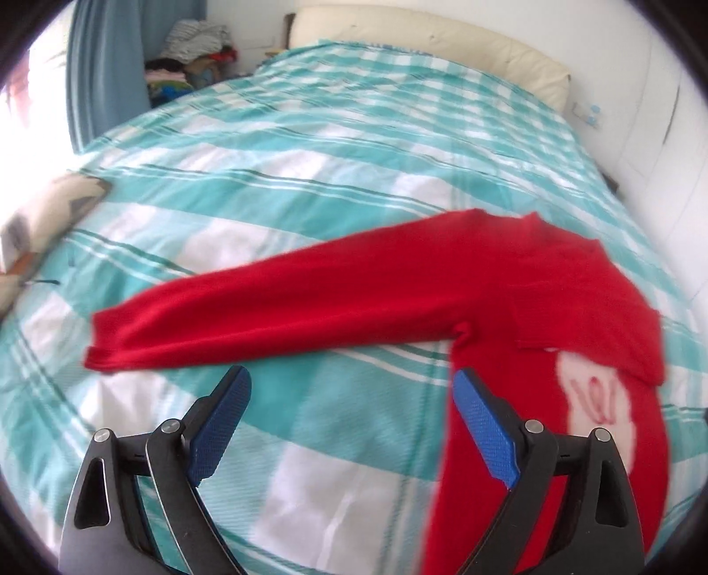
So how far away from us is the teal checked bedspread at (309, 155) in this picture? Answer in a sentence.
I'd say 35.7 centimeters.
Let me know the depth of the surface at (323, 362). Answer in a sentence.
I'd estimate 18.8 centimeters.
Could you work out the distance between the small red sweater at (553, 288) and the teal checked bedspread at (309, 155)? Tell me briefly.
Best guess: 36.0 centimeters.
